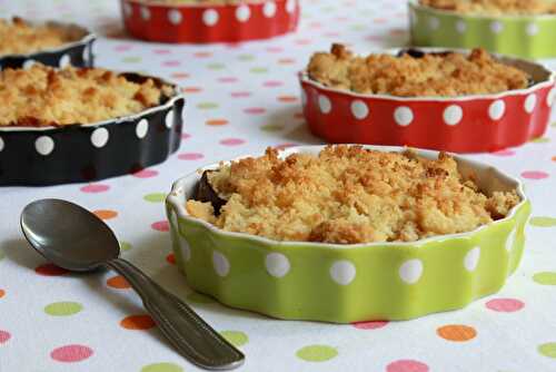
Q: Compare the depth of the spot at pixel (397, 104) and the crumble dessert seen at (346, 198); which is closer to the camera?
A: The crumble dessert seen at (346, 198).
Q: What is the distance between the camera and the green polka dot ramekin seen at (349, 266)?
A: 46.6 centimetres.
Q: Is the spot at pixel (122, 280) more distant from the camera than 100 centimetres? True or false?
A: False.
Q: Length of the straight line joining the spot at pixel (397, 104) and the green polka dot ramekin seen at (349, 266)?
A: 19.5 centimetres.
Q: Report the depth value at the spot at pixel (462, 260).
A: 47.5 centimetres.
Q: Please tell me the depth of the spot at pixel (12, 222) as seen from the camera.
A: 58.0 centimetres.
